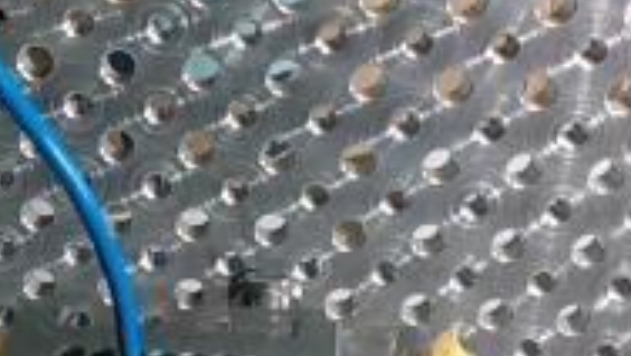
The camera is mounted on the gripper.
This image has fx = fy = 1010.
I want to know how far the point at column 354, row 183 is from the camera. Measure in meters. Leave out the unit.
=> 0.257
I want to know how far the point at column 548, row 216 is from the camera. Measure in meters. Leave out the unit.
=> 0.265
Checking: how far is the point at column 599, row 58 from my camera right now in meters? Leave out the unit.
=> 0.250
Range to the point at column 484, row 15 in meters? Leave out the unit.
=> 0.244
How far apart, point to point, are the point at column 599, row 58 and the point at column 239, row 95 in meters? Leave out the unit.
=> 0.085
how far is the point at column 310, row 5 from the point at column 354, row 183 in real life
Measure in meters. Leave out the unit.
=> 0.046
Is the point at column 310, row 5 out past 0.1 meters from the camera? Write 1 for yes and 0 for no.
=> 1
